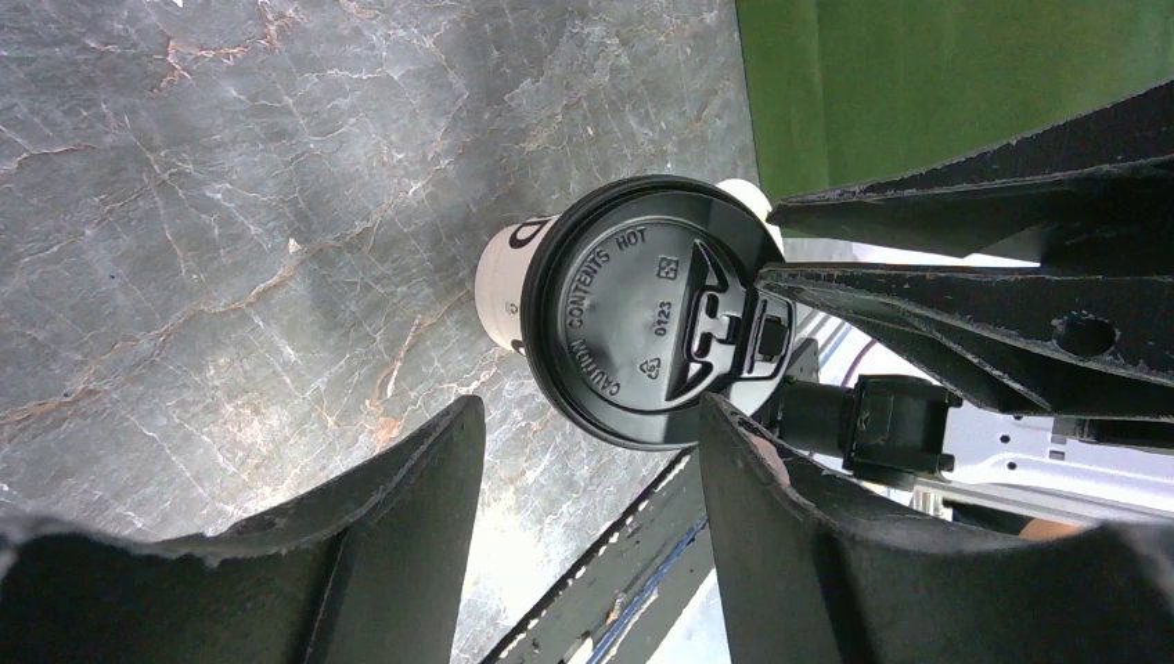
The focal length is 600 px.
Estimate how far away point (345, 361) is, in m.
0.218
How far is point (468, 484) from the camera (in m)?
0.129
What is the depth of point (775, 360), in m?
0.200
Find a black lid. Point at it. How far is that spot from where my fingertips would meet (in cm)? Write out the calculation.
Where the fingertips would meet: at (588, 408), depth ≈ 14.9 cm
Black lid: at (654, 331), depth ≈ 18.1 cm
Ahead = object depth − fingertip depth = 18.1 − 14.9 = 3.2 cm
Right of the fingertips ≈ 1.9 cm
Down from the fingertips ≈ -1.9 cm
Total distance = √(ahead² + right² + down²) = √(3.2² + 1.9² + (-1.9)²) = 4.2 cm
